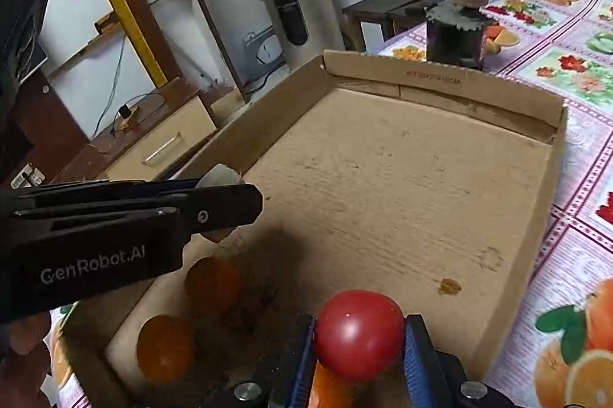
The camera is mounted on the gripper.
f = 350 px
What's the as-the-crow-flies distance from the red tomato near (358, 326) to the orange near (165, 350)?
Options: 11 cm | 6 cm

11 cm

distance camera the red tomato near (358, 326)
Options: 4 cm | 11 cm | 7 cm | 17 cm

11 cm

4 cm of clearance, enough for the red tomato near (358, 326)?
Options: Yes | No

Yes

